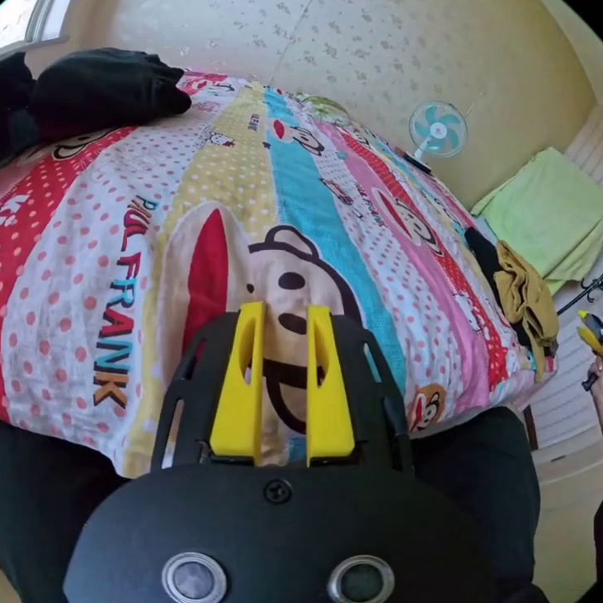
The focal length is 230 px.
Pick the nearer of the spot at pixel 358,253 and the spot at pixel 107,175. The spot at pixel 107,175 is nearer.
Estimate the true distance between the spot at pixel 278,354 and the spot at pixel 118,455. About 12.3 centimetres apart.
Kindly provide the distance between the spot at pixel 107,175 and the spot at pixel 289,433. Approximately 28.0 centimetres.
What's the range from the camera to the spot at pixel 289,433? The camera is 14.1 centimetres from the spot at pixel 289,433.
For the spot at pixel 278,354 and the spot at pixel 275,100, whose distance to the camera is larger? The spot at pixel 275,100.
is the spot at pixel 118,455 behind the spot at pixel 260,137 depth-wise No.
